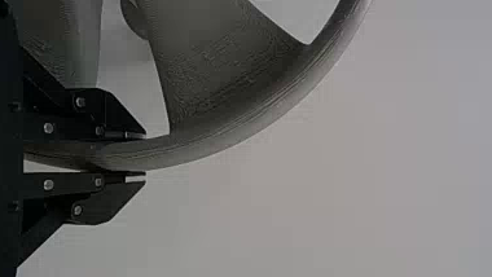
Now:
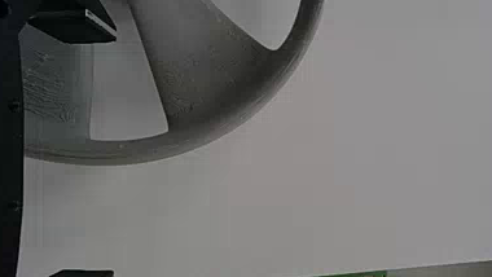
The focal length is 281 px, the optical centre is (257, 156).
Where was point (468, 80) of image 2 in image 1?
[471, 127]
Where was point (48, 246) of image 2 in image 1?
[84, 241]
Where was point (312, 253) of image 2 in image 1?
[310, 274]
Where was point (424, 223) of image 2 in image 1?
[421, 259]
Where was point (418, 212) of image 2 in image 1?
[416, 248]
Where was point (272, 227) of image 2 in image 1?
[274, 246]
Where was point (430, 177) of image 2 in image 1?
[430, 216]
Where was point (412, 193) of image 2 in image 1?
[410, 229]
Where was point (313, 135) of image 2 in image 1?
[318, 167]
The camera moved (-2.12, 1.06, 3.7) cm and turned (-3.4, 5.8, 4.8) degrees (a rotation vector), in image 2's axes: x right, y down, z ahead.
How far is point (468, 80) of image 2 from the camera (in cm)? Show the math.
Match in image 1: (471, 127)
Lens distortion: small
Without the rotation = (471, 127) rotated by (3.4, -5.8, -4.8) degrees = (427, 97)
Parallax in x = 427 − 468 = -41 px
Pixels from centre = 427 − 257 = 170 px
Depth = (focal length × move right − pixels from centre × move ahead) ÷ parallax = (281 × (-2.12) − 170 × 3.7) ÷ (-41) = (-595.72 − 629) ÷ (-41) = -1224.72 ÷ (-41) = 29.9 cm
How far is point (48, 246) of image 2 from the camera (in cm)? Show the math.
Match in image 1: (84, 241)
Lens distortion: small
Without the rotation = (84, 241) rotated by (3.4, -5.8, -4.8) degrees = (53, 244)
Parallax in x = 53 − 48 = 5 px, too small to triangulate
Estimated depth ≈ 26.8 cm
